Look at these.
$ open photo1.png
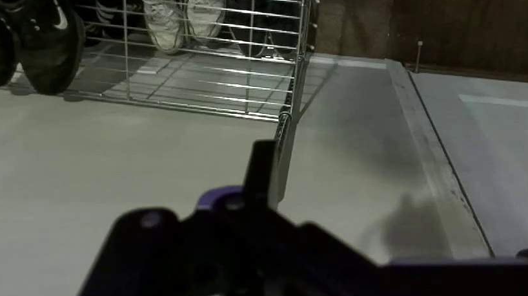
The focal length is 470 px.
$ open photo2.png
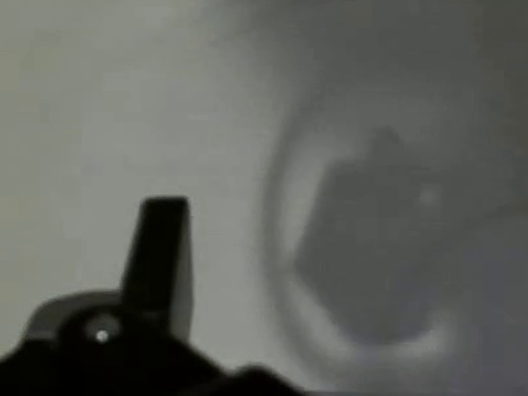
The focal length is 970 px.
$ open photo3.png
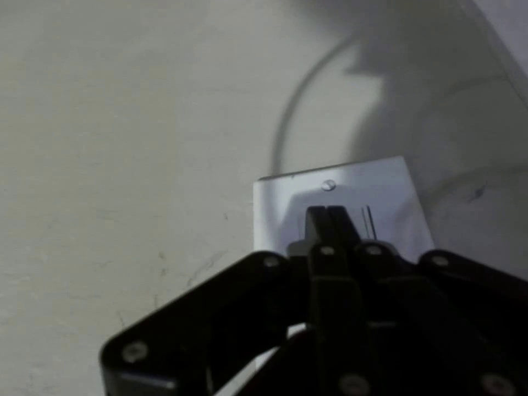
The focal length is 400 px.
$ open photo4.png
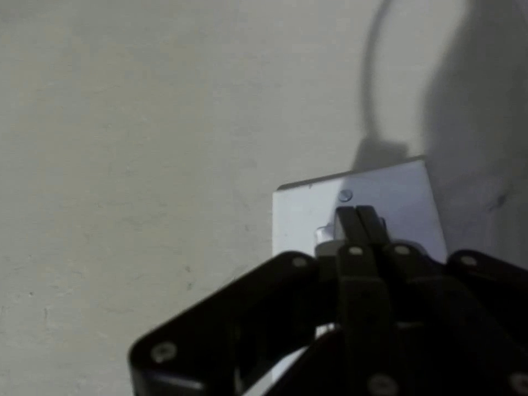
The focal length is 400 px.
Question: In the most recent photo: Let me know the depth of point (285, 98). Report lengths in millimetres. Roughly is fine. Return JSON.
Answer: {"estimate_mm": 255}

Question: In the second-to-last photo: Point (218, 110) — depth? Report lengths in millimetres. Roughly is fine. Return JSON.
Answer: {"estimate_mm": 270}

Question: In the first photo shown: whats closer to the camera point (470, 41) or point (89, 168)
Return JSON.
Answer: {"estimate": "point (89, 168)"}

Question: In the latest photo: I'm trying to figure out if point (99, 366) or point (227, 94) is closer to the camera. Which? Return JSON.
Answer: {"estimate": "point (99, 366)"}

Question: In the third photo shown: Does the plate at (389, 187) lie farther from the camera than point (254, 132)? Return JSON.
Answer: {"estimate": false}

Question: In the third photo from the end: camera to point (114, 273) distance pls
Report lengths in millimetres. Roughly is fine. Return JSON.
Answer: {"estimate_mm": 303}

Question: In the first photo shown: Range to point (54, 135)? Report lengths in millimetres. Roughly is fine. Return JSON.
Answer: {"estimate_mm": 929}

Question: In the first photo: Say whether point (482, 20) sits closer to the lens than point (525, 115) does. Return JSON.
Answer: {"estimate": false}

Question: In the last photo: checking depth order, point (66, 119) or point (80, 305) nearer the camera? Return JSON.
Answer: {"estimate": "point (80, 305)"}

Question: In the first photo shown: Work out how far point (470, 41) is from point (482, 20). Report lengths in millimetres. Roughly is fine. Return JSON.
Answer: {"estimate_mm": 75}

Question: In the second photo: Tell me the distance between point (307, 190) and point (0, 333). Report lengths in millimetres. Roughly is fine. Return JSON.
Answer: {"estimate_mm": 109}

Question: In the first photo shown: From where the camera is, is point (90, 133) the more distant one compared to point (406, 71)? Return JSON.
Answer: {"estimate": false}

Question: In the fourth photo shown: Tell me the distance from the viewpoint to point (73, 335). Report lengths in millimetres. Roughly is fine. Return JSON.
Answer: {"estimate_mm": 230}

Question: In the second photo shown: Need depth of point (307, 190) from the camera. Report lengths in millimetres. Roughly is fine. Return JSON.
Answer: {"estimate_mm": 328}

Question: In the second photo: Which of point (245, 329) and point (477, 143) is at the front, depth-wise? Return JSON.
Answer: {"estimate": "point (245, 329)"}

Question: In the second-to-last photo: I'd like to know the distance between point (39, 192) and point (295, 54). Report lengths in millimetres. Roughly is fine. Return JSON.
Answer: {"estimate_mm": 199}

